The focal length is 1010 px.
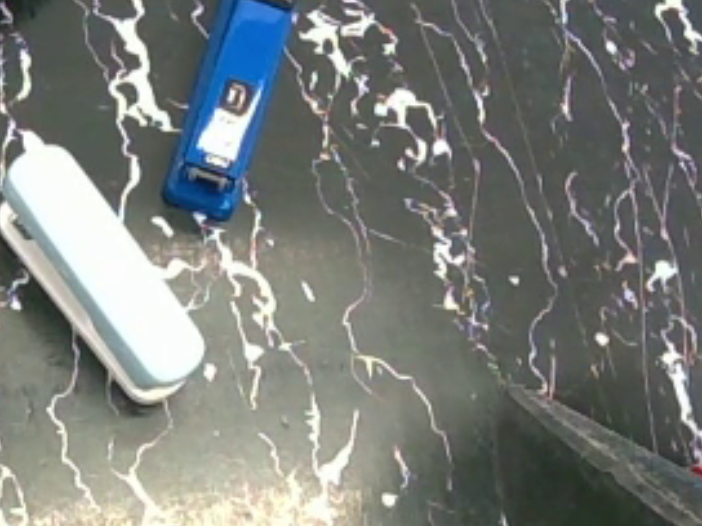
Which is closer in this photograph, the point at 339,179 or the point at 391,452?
the point at 391,452

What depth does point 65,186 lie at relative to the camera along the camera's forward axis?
373 millimetres

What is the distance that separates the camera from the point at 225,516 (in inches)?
15.46

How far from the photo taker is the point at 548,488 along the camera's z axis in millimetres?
132

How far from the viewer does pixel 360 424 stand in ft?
1.407

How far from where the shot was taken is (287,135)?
47.6 centimetres

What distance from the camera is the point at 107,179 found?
1.426ft

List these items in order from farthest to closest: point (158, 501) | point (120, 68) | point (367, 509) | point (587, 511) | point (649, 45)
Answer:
1. point (649, 45)
2. point (120, 68)
3. point (367, 509)
4. point (158, 501)
5. point (587, 511)

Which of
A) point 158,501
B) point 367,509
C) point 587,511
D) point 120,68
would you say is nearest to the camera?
point 587,511

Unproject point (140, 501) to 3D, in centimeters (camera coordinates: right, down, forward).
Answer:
(-8.2, 9.3, 38.3)

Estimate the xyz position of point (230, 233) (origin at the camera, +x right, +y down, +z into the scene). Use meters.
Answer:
(-0.054, -0.013, 0.445)

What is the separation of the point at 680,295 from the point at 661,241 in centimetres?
2.9

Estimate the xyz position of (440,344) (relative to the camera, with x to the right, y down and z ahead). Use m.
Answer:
(0.038, 0.036, 0.458)

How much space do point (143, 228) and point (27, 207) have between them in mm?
70

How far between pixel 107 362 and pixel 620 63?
13.06 inches

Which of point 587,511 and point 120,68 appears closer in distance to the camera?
point 587,511

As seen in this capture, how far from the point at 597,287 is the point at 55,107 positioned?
0.876ft

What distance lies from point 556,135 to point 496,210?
2.40 inches

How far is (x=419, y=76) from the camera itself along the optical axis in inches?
20.36

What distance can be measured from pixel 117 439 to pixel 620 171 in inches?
11.54

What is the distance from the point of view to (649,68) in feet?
1.879

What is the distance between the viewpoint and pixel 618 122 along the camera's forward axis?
0.548 m

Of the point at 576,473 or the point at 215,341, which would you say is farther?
the point at 215,341
